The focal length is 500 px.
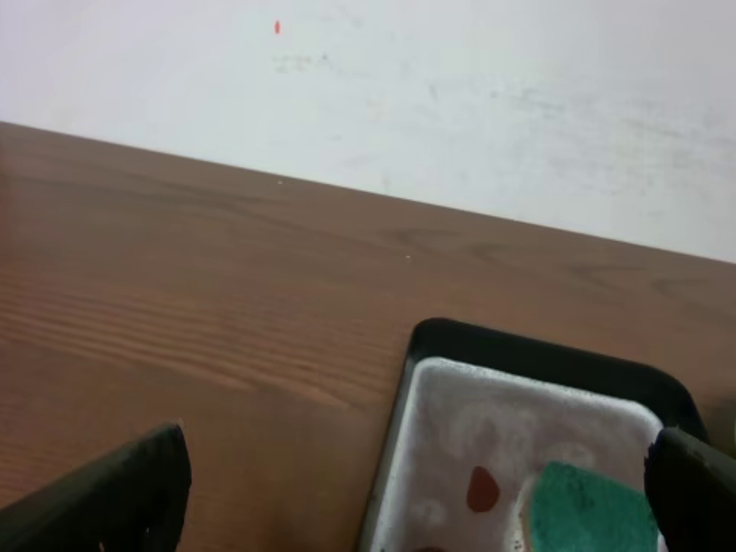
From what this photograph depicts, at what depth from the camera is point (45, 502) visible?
2.67 inches

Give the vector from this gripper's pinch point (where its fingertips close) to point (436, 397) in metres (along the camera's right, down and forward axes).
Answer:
(0.035, 0.044, 0.221)

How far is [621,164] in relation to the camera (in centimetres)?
53.4

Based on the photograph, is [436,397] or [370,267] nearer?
[436,397]

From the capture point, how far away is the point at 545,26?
47.6 cm

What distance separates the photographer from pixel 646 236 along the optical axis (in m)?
0.574

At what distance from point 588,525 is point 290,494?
0.150m

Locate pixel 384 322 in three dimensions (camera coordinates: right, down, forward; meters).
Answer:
(0.014, 0.037, 0.395)

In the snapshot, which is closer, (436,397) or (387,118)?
(436,397)

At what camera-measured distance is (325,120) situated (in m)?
0.558

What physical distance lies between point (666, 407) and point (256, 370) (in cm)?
27.5

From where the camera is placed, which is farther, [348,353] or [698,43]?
[698,43]

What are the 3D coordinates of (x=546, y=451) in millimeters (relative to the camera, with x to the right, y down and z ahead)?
(107, 105, 288)

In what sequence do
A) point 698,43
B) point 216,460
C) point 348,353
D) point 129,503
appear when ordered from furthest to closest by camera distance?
point 698,43, point 348,353, point 216,460, point 129,503

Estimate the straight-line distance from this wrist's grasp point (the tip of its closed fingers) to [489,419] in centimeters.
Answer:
22.9

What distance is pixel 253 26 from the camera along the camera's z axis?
1.703 feet

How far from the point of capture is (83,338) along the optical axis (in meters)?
0.345

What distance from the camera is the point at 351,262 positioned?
0.467 meters

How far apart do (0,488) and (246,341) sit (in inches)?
5.89

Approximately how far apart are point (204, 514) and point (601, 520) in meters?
0.193

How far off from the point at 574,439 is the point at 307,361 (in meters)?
0.182

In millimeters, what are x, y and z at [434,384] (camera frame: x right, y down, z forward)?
(45, 71, 326)

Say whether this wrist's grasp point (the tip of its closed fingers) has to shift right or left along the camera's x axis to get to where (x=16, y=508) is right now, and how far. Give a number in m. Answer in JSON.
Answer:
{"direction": "left", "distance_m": 0.053}

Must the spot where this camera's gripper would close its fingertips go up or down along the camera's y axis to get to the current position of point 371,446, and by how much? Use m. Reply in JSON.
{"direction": "down", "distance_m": 0.066}

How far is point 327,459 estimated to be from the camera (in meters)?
0.283

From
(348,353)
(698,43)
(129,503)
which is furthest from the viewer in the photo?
(698,43)

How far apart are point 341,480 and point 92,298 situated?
23.5 centimetres
